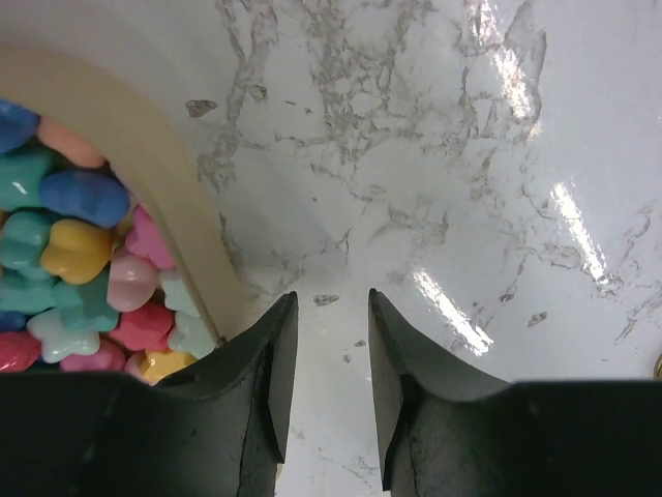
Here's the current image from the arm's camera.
distance from camera to the point at x=153, y=58 = 115 mm
distance from camera to the point at x=477, y=60 = 123 mm
distance from camera to the point at x=356, y=197 = 147 mm
distance from camera to the point at x=110, y=446 = 33 mm
distance from camera to the point at x=355, y=214 = 151 mm
distance from camera to the point at x=421, y=95 = 128 mm
sensor-to-point at x=546, y=351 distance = 210 mm
